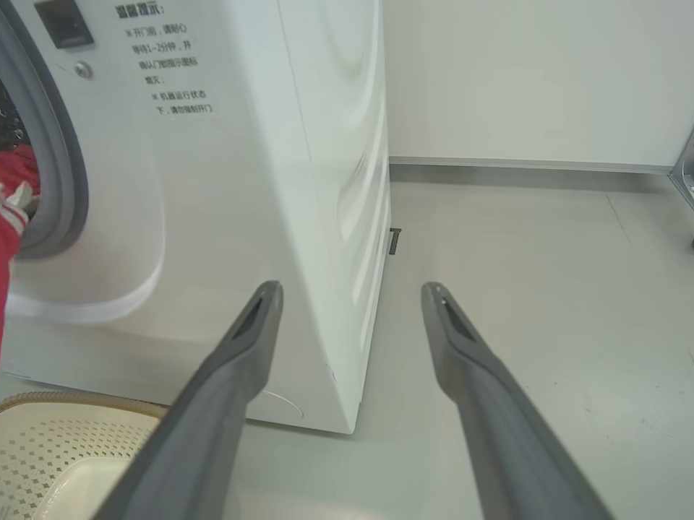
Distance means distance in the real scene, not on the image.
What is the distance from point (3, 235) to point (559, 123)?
0.80 meters

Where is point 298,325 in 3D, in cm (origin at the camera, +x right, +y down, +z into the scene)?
(-3.6, 4.9, 26.4)

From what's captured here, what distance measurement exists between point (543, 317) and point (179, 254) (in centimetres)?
51.9

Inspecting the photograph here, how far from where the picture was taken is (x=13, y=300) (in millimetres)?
347

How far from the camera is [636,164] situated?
68.3 centimetres

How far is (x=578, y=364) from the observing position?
479 millimetres

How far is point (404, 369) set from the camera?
19.47 inches

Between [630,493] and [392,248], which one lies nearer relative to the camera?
[630,493]

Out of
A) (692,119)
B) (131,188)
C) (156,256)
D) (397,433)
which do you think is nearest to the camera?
(131,188)

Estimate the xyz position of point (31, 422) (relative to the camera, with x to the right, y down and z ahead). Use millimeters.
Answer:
(-360, 186, 379)

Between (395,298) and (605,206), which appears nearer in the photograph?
(395,298)

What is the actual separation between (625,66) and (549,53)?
0.409 ft

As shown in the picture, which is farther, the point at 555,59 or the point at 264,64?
the point at 555,59

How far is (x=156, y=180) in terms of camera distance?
0.609 feet

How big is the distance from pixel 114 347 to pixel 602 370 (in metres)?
0.59

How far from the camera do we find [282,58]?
6.67 inches

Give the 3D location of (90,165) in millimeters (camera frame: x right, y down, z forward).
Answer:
(-159, -59, 211)

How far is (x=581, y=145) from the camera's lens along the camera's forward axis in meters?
0.68

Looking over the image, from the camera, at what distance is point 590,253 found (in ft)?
2.04

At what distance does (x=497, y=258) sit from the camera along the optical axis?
2.073 ft

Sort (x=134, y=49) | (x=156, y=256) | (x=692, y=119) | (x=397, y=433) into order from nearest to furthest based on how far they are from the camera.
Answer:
(x=134, y=49), (x=156, y=256), (x=397, y=433), (x=692, y=119)

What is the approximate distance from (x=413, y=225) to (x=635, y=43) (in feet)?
1.50

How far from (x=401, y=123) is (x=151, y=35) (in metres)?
0.63
